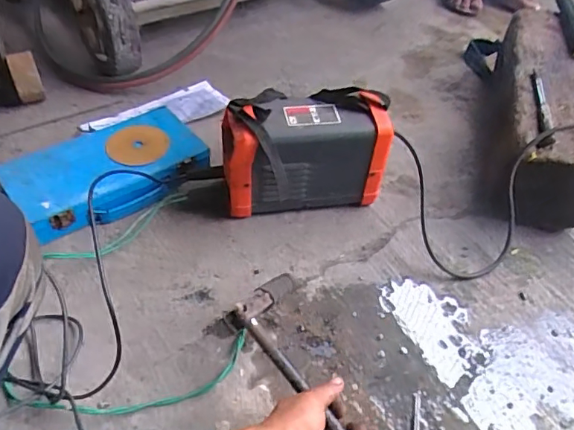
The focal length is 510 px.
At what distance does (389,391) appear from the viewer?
0.640m

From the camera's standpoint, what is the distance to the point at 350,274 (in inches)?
30.09

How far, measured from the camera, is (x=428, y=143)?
0.991 meters

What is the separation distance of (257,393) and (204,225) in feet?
0.932

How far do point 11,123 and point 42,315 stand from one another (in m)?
0.434

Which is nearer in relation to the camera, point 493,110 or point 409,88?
point 493,110

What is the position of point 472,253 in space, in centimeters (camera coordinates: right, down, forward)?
(29.7, 6.2, 81.1)

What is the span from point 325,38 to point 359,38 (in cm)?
8.9

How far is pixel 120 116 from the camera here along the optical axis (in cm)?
93.6

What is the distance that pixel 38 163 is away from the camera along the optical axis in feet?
2.618

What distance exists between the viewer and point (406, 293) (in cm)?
74.2

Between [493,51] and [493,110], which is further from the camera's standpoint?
[493,51]

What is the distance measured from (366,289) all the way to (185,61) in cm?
59.1

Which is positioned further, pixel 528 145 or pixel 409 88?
pixel 409 88

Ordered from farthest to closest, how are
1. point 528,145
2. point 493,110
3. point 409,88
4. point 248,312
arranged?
point 409,88, point 493,110, point 528,145, point 248,312

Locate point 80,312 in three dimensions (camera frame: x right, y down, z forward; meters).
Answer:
(-0.279, 0.131, 0.691)

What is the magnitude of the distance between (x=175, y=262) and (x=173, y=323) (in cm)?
10.0

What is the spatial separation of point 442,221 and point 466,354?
9.71 inches

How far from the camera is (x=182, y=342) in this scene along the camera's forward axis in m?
0.672

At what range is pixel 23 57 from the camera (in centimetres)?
89.9

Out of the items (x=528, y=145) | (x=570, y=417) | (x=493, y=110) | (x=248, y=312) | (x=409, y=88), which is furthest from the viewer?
(x=409, y=88)

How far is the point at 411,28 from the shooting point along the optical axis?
50.60 inches

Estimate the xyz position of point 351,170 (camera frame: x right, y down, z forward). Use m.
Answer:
(0.099, -0.069, 0.787)
